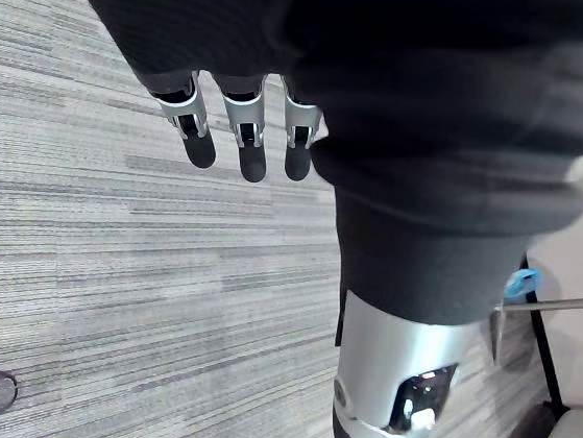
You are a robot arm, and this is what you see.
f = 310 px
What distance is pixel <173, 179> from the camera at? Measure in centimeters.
Roughly 67cm.
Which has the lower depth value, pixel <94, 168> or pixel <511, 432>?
Pixel <94, 168>.
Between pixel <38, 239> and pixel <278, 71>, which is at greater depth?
Pixel <38, 239>.
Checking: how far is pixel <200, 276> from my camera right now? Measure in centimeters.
Roughly 66cm.
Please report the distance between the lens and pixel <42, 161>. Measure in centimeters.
Roughly 56cm.
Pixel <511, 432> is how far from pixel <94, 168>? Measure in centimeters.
Roughly 170cm.
